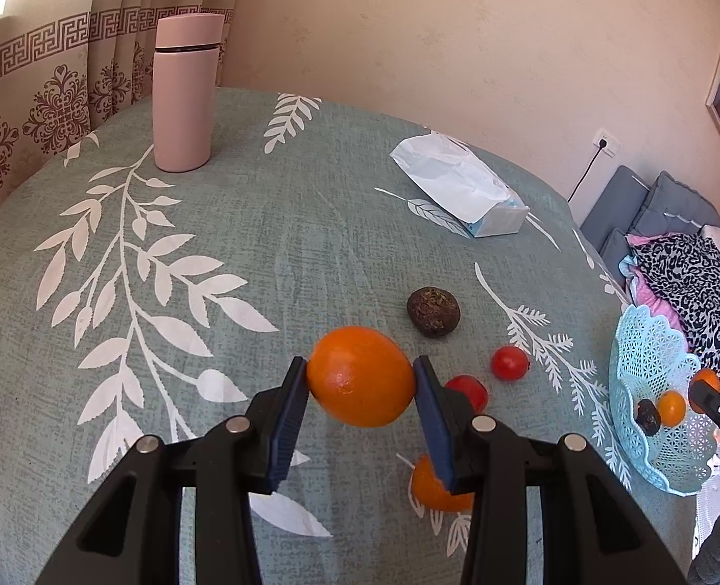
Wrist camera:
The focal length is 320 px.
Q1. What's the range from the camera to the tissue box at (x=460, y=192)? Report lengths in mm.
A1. roughly 297mm

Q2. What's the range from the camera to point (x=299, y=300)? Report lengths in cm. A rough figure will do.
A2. roughly 21cm

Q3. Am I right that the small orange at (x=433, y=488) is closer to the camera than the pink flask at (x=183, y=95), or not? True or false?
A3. true

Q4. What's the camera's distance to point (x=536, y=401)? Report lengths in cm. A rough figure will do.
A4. roughly 20cm

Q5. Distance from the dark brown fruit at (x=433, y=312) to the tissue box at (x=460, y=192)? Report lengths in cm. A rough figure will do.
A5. roughly 15cm

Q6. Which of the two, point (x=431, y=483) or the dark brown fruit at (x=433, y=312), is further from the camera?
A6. the dark brown fruit at (x=433, y=312)

